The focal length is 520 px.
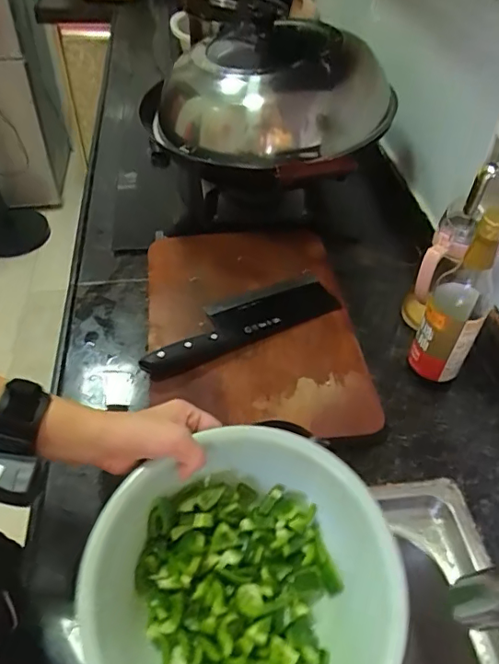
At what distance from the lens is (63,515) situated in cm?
53.4

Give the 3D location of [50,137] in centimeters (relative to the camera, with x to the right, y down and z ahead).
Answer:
(-83.0, -81.1, 215.3)

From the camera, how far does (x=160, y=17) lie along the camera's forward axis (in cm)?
191.8

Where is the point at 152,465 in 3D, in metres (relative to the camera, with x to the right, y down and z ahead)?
(-0.082, 0.113, 0.436)

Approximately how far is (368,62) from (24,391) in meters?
0.67

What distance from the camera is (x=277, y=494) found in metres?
0.50

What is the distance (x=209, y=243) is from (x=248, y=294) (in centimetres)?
12.5

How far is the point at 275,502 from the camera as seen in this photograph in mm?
500

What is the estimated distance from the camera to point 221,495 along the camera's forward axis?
1.604 ft

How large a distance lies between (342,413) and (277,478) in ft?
0.48

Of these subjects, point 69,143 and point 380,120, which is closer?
point 380,120

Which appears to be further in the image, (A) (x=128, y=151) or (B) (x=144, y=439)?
(A) (x=128, y=151)

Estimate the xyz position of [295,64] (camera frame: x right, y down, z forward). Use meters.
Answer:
(0.063, -0.368, 0.711)

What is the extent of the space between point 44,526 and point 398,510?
0.38 meters

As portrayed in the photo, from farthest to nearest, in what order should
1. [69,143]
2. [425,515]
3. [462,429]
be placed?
[69,143], [462,429], [425,515]

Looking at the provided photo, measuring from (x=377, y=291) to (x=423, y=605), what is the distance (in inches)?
16.56

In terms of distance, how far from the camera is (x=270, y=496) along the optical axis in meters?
0.51

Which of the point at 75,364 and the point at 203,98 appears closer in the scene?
the point at 75,364

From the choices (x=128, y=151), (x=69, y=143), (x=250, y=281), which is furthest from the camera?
(x=69, y=143)

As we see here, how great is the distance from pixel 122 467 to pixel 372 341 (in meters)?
0.42

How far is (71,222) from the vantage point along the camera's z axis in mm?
2185

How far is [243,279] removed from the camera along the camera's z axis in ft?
2.48

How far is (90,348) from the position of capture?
0.71 m
